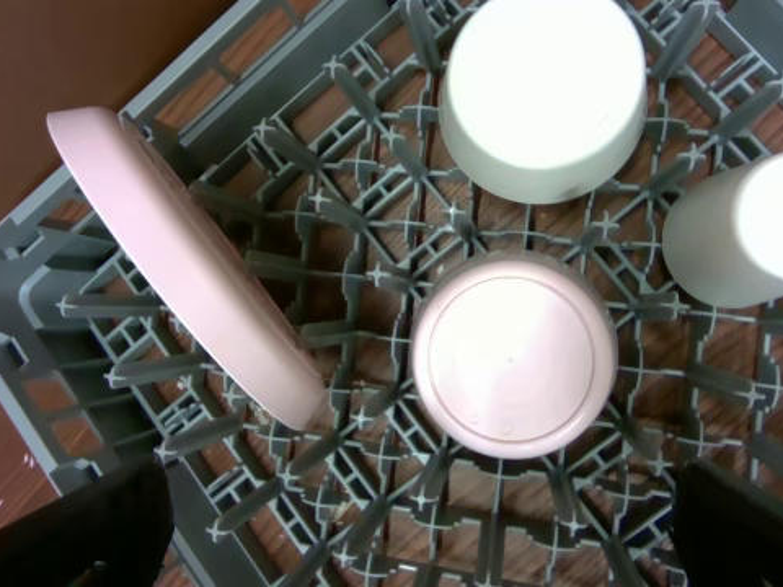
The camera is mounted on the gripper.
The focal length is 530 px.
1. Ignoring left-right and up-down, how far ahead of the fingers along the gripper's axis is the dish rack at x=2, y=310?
8.9 inches forward.
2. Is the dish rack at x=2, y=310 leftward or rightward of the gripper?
I'd say left.
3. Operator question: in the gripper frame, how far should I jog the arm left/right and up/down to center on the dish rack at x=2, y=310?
You'd move 10.6 inches left and 3.1 inches down.
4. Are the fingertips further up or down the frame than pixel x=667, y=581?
In the frame, the fingertips appear further up.
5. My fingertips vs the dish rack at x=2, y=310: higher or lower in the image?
In the image, the fingertips appear lower than the dish rack at x=2, y=310.
